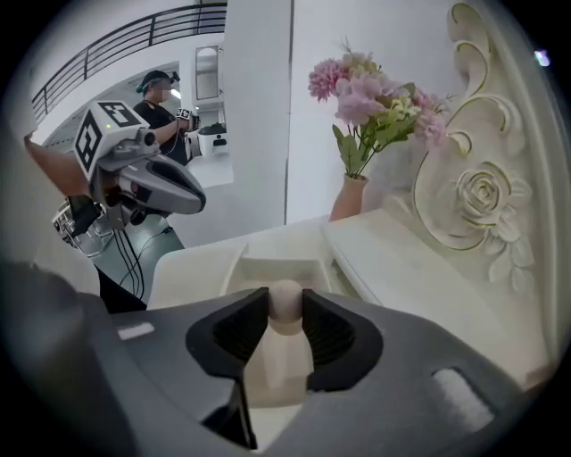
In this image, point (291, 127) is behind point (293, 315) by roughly 375 millimeters.
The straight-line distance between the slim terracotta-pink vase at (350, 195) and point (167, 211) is 264 millimeters.
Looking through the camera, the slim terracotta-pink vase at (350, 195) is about 215 millimeters away.
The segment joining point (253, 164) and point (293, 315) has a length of 584 millimeters.
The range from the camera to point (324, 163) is 352 millimeters.
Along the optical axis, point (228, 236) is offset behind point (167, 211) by 605 millimeters.
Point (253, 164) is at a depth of 554 millimeters.
